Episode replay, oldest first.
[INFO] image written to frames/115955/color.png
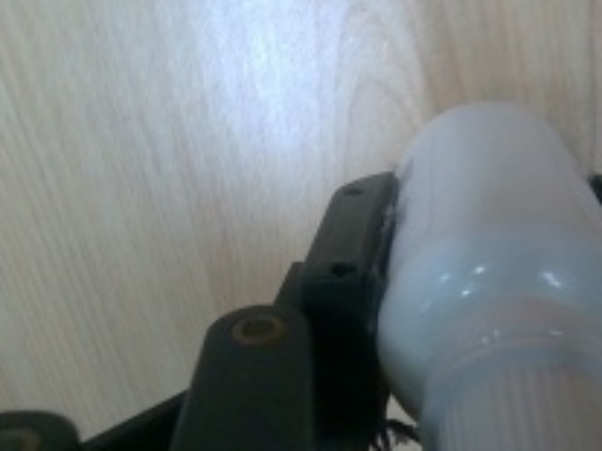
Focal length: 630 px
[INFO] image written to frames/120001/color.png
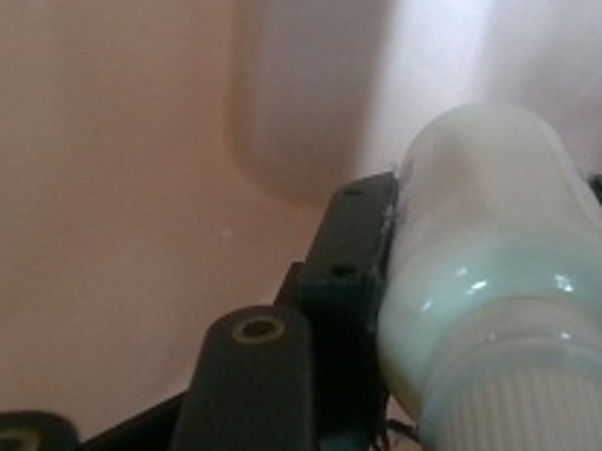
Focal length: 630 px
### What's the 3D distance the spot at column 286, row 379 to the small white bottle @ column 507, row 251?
Roughly 1.1 inches.

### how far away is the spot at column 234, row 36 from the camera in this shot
Roughly 6.0 inches.

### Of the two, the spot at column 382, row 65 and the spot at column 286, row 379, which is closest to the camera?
The spot at column 286, row 379.

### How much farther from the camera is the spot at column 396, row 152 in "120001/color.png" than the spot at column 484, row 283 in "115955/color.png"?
3.5 inches.

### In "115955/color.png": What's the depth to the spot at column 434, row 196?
Roughly 3.2 inches.

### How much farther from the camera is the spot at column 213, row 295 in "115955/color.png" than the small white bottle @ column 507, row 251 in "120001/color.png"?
3.6 inches.

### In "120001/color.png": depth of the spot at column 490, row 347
Roughly 2.5 inches.

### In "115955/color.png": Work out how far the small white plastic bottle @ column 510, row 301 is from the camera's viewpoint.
Roughly 2.6 inches.

